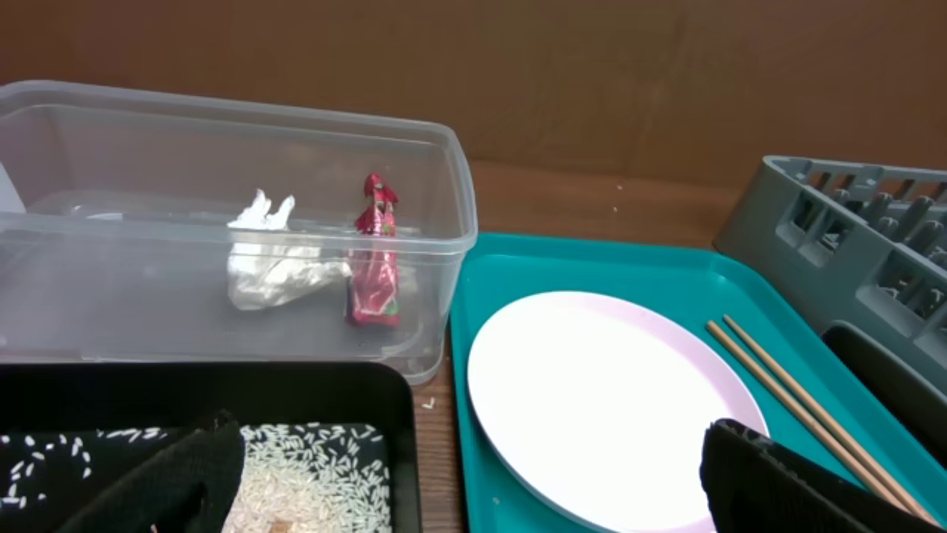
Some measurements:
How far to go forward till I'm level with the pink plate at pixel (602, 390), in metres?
The remaining forward travel before the fingers are even with the pink plate at pixel (602, 390) is 0.178m.
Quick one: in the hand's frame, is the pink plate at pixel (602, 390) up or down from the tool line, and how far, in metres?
The TCP, moving up or down in the gripper frame to center on the pink plate at pixel (602, 390), needs to go 0.139m down.
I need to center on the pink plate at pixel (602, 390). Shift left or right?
Relative to the end effector, the pink plate at pixel (602, 390) falls on the right.
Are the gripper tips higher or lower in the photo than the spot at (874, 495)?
The gripper tips are higher in the photo.
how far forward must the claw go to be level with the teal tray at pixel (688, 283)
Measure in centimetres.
Projected onto the approach axis, the distance from the fingertips to the teal tray at pixel (688, 283) comes to 32.5cm.
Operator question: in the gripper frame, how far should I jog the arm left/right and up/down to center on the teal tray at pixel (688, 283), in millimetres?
The in-plane displacement from the gripper axis to the teal tray at pixel (688, 283) amounts to 199mm to the right and 138mm down.
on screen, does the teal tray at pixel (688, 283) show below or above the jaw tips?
The teal tray at pixel (688, 283) appears above the jaw tips in the photo.
